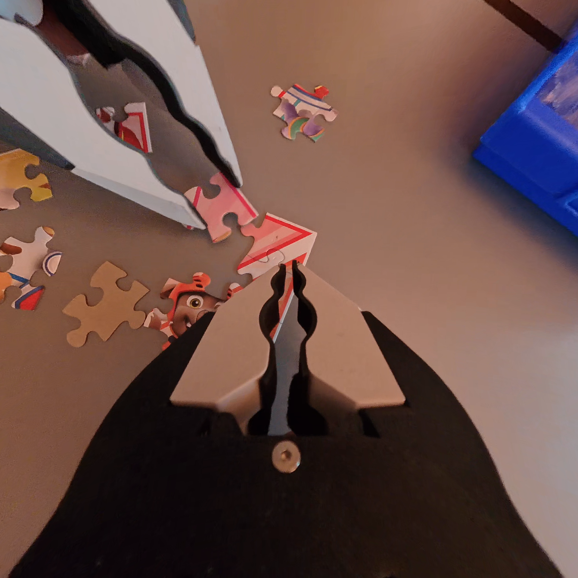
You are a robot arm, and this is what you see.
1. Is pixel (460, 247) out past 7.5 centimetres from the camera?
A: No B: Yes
B
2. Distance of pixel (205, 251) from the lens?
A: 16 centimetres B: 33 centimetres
A
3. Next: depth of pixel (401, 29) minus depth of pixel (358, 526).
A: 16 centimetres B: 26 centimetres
A
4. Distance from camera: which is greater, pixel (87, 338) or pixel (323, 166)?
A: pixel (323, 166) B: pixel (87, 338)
A
